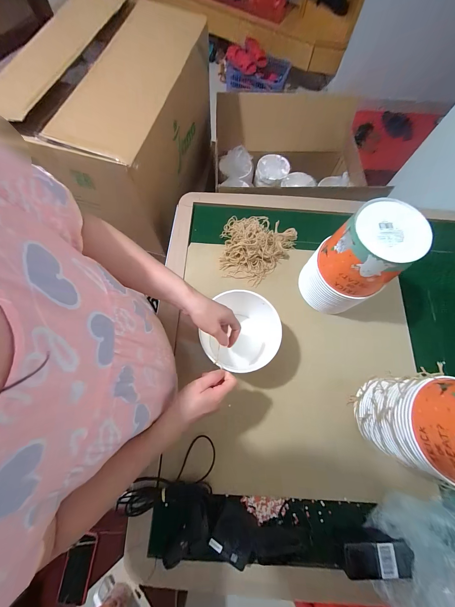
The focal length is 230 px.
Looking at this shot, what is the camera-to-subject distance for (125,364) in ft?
0.95

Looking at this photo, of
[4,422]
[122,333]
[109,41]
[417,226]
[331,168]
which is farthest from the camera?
[331,168]

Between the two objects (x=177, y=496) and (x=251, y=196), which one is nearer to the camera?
(x=177, y=496)

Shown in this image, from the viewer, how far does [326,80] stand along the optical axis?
6.283 ft

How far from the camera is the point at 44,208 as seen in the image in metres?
0.25

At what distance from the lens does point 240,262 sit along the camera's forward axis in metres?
0.65

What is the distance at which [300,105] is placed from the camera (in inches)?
44.94

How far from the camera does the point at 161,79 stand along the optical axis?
666 mm

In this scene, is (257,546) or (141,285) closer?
(141,285)

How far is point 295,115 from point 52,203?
4.480ft

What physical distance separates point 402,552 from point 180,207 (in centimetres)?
94.4

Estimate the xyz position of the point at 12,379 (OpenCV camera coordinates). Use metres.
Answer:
(-0.166, 0.058, 0.180)

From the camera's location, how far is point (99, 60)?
68.1 centimetres

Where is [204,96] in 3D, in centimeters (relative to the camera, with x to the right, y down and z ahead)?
(-8.3, -74.8, 84.5)

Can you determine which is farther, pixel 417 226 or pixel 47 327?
pixel 417 226

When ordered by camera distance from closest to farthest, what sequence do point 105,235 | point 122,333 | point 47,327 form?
point 47,327, point 122,333, point 105,235

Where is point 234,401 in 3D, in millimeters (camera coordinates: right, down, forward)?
(16, 230, 548)

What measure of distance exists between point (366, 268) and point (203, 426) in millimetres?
467

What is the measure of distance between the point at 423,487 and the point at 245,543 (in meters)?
0.41

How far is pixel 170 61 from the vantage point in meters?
0.70

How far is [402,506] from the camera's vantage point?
1.563 ft

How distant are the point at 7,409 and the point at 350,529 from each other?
64.2 centimetres

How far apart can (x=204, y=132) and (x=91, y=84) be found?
42.2 centimetres
